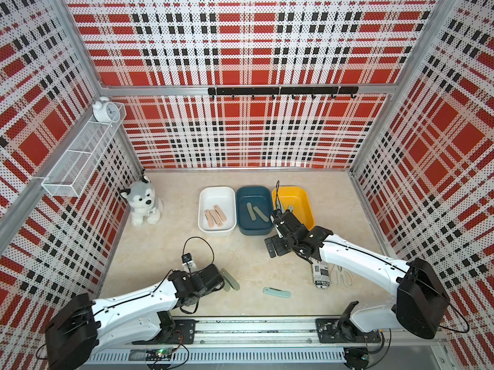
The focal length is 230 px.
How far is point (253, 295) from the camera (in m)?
0.825
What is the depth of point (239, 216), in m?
1.036
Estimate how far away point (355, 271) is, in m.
0.518
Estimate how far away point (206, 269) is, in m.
0.658
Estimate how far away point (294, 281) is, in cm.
87.2
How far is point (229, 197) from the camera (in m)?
1.081
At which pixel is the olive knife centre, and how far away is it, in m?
(249, 206), 1.076 m
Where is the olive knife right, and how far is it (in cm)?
(265, 218), 103.2 cm
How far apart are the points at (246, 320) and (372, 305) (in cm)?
40.4
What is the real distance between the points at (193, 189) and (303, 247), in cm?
71.4
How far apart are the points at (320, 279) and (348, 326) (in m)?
0.193
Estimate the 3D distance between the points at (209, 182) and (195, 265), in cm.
51.5
